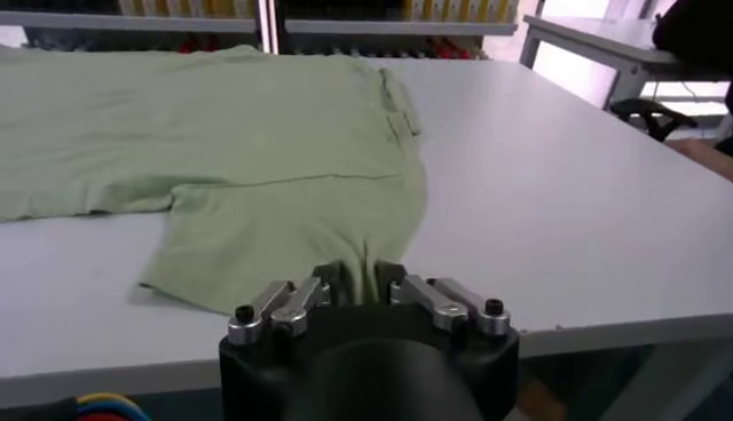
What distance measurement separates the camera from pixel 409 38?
145.0cm

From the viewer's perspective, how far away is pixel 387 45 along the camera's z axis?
143.1cm

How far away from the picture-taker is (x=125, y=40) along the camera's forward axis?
1.321 m

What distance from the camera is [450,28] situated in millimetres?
1430

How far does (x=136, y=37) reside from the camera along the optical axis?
4.352 ft

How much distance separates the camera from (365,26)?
1.390 m

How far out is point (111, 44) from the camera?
51.41 inches

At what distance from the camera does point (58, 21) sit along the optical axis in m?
1.257
